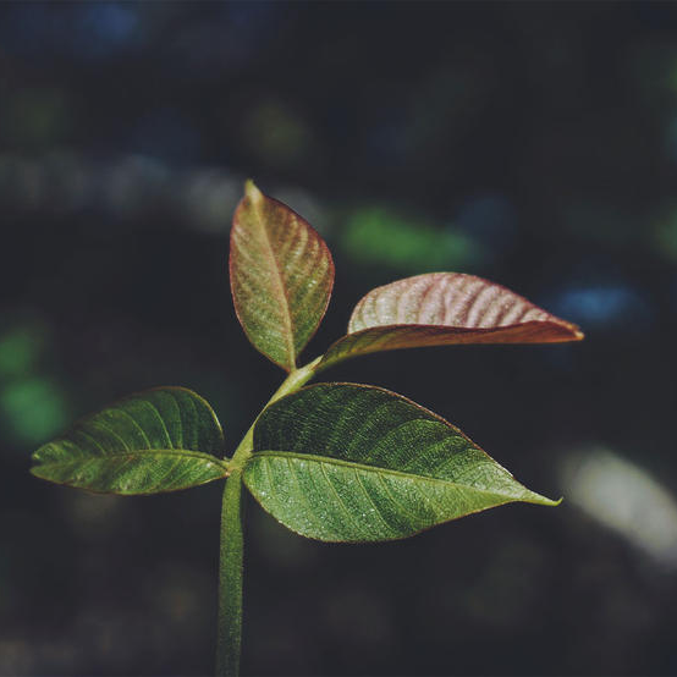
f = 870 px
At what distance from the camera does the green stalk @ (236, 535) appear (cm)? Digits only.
14
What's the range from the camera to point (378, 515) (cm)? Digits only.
14
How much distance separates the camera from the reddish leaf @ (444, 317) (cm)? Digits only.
16
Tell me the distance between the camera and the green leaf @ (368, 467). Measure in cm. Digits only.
14
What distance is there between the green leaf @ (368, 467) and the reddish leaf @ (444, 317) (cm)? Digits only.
3
